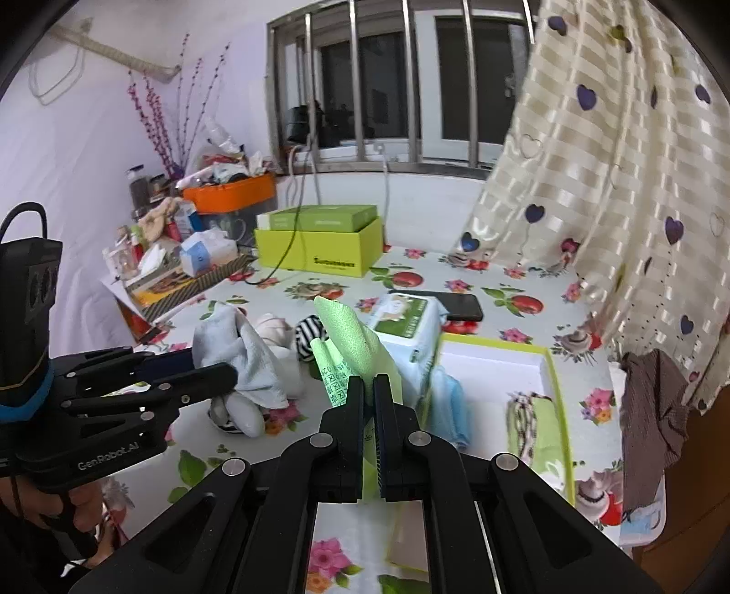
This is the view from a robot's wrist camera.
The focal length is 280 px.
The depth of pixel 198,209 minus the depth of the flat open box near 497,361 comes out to 348 mm.
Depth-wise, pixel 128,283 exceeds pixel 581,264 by 115 mm.
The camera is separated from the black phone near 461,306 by 454 mm.
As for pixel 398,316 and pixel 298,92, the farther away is pixel 298,92.
